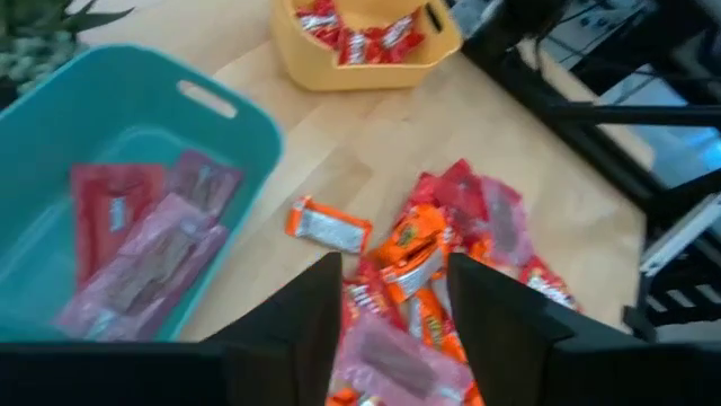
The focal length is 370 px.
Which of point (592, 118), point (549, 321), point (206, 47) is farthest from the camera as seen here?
point (592, 118)

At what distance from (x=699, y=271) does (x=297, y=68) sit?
0.689m

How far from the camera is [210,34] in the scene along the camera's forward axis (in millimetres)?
383

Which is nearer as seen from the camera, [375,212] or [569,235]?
[375,212]

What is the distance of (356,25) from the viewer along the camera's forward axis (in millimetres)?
476

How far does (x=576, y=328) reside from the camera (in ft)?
0.203

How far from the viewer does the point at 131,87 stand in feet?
0.898

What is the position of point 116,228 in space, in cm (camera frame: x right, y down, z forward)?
(-18.0, 1.6, 26.3)

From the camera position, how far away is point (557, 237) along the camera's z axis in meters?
0.468

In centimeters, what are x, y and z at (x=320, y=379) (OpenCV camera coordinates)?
(-0.9, 3.7, 7.7)

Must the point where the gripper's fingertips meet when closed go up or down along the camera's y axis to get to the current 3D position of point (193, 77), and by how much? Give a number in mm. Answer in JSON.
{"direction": "up", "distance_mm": 114}

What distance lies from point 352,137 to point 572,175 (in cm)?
35.1

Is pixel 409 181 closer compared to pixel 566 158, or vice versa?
pixel 409 181

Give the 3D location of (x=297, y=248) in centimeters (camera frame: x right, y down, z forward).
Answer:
(-5.9, 3.8, 32.7)

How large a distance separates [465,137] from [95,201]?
0.403m

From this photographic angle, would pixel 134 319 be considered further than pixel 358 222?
No

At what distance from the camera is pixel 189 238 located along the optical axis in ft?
0.914

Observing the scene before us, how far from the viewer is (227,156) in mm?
322

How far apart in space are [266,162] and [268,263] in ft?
0.281

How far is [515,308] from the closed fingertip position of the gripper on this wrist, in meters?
0.044

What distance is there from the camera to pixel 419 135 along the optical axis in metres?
0.445

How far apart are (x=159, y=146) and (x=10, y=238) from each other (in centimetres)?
11.7

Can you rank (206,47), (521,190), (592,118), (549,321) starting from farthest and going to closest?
(592,118)
(521,190)
(206,47)
(549,321)

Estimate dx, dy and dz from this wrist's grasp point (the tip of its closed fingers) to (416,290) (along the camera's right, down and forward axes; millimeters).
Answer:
(40, 61, 239)

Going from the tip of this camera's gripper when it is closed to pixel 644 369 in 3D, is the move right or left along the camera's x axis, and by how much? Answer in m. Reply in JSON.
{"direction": "right", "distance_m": 0.022}

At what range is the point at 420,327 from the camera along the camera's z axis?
0.328 meters

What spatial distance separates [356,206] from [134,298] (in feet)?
0.664
